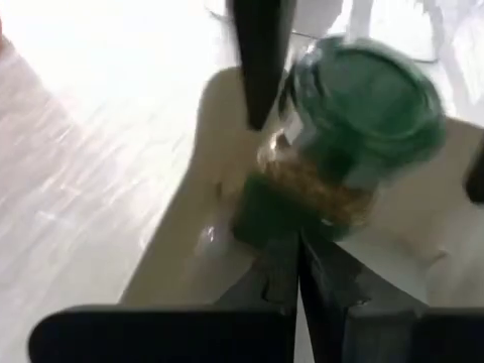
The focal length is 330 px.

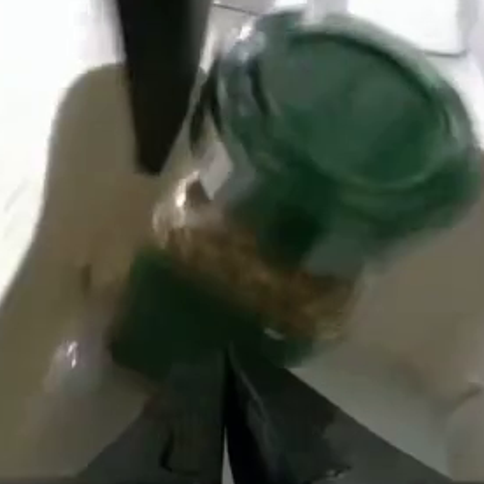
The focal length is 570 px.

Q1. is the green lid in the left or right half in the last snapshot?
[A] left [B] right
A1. [B]

